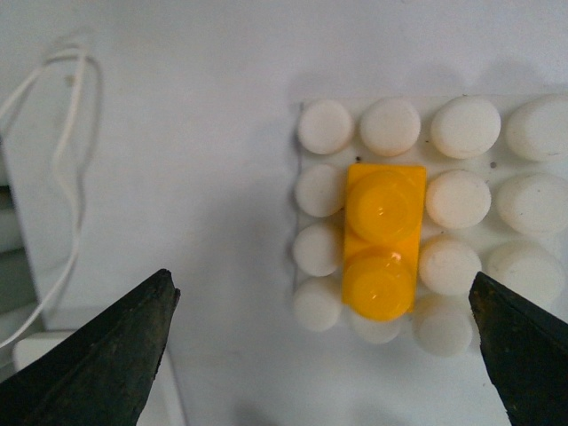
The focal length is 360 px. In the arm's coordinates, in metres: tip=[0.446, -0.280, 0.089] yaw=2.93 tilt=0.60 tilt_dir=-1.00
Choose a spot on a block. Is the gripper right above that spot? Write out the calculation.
Block: pixel (382, 240)
Where the gripper would land: (358, 253)
Gap right in the picture ≈ 0.010 m
Gap up in the picture ≈ 0.006 m
Picture right, in the arm's axes = (cos(yaw), sin(yaw)) = (cos(2.93), sin(2.93)) = (-0.978, 0.210)
Picture up, in the arm's axes = (-sin(yaw), cos(yaw)) = (-0.210, -0.978)
Move = gap right · picture right + gap up · picture up = 0.010 · (-0.978, 0.210) + 0.006 · (-0.210, -0.978) = (-0.011, -0.004) m
Goal = tip + move = (0.446, -0.280) + (-0.011, -0.004) = (0.435, -0.284) m
Distance to move = √((-0.011)² + (-0.004)²) = 0.012 m
Lined up (within 0.02 m)? 0.012 < 0.02, so yes
